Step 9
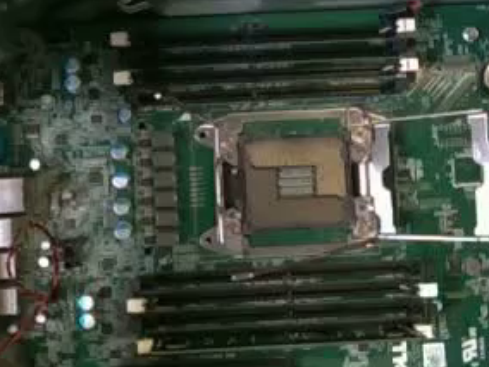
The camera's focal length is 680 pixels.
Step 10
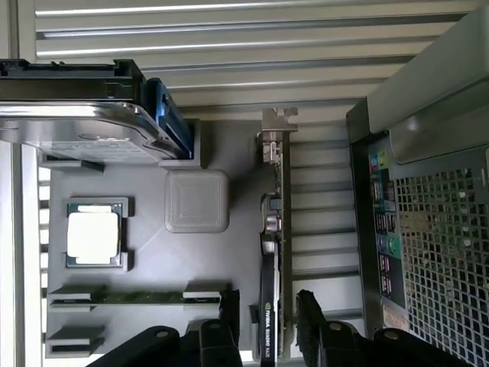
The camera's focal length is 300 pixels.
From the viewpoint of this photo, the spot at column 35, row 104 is five inches away.
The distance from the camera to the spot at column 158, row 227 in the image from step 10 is eleven inches.
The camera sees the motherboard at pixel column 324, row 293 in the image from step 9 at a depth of fourteen inches.
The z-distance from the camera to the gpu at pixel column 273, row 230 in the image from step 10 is eight inches.
